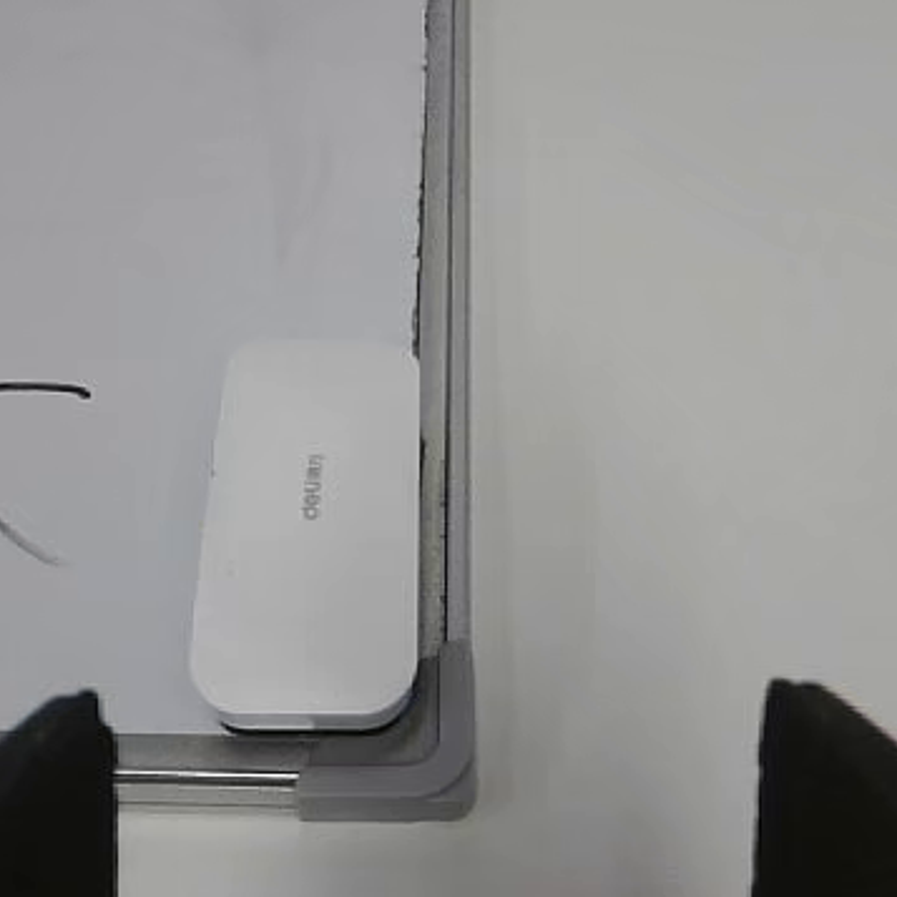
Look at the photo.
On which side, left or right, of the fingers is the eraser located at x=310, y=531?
left
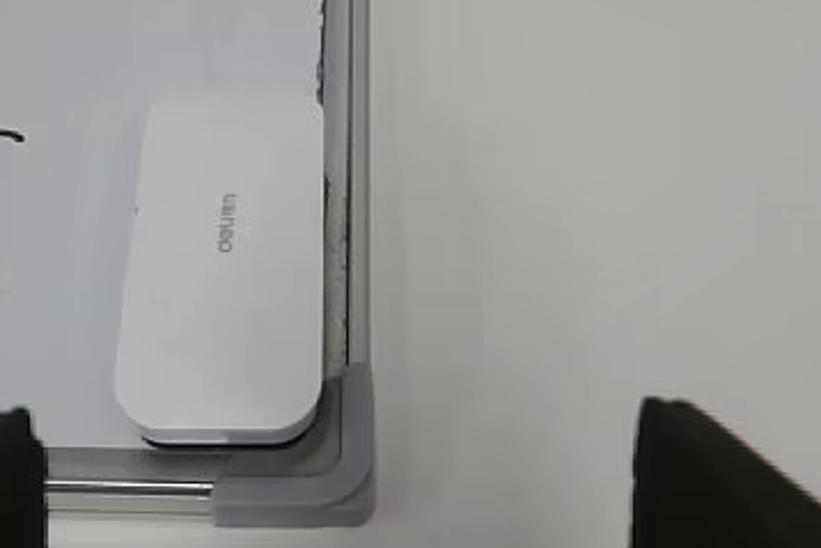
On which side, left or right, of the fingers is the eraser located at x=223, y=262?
left
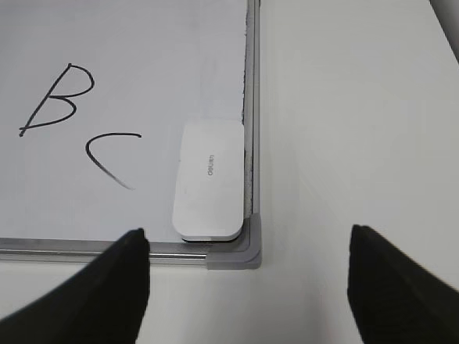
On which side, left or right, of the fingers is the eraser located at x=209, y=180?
left
